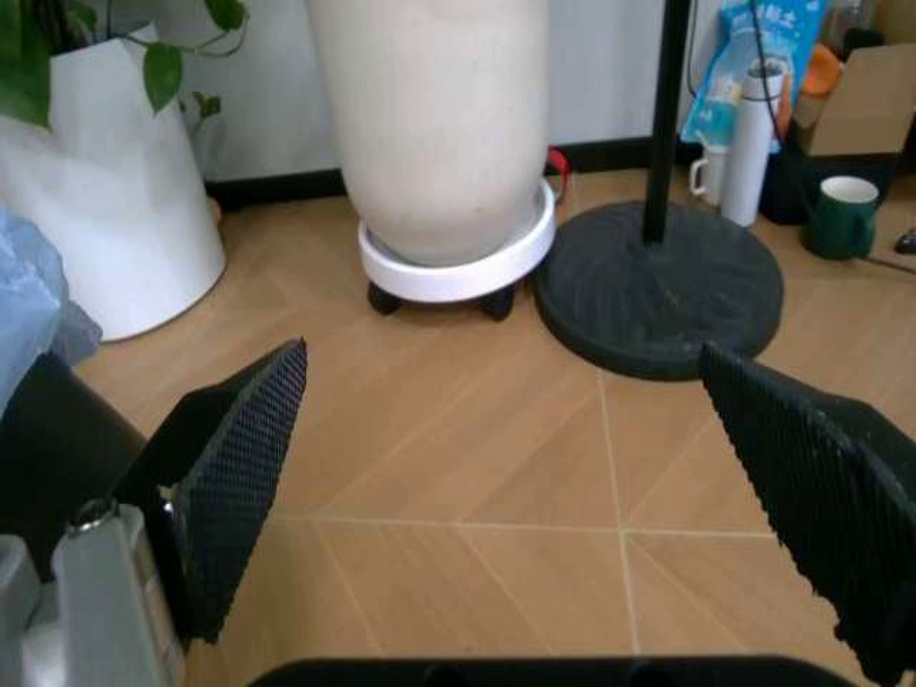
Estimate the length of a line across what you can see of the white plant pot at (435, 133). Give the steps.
Real size ≈ 34.9 cm
Edge pixels: (335, 133), (546, 133)
Size in the image = 546 - 335 = 211 px
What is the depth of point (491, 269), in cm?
80.1
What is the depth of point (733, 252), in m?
0.806
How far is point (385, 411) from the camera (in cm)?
75.6
